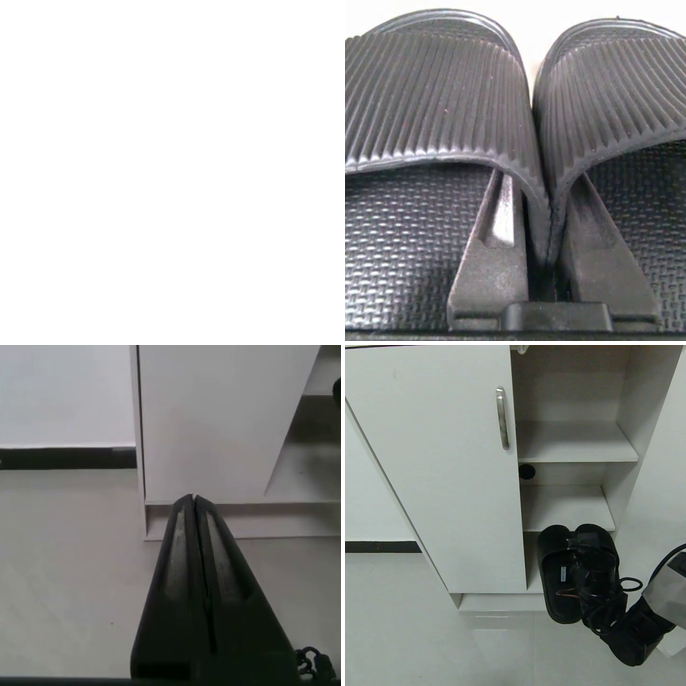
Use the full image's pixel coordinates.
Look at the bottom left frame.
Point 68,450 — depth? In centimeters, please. 74.6 cm.
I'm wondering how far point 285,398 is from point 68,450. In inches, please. 20.3 in.
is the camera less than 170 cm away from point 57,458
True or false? True.
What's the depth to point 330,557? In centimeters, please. 68.9 cm.
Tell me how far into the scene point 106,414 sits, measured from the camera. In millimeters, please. 691 mm.
